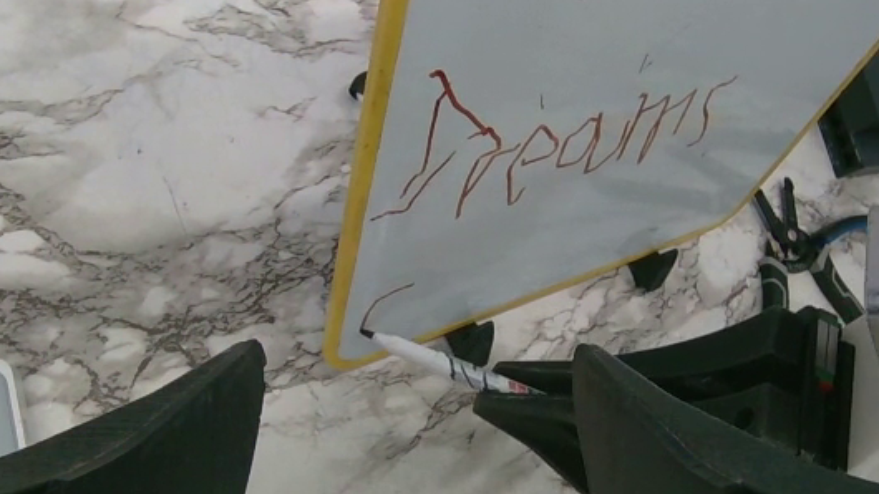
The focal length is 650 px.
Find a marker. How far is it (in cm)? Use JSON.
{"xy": [438, 363], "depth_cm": 27.4}
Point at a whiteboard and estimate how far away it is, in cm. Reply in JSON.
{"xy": [586, 95], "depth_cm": 23.4}
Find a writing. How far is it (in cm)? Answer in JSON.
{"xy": [582, 148], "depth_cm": 26.1}
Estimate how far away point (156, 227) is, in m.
0.30
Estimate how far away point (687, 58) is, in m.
0.24
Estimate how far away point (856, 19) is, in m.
0.29
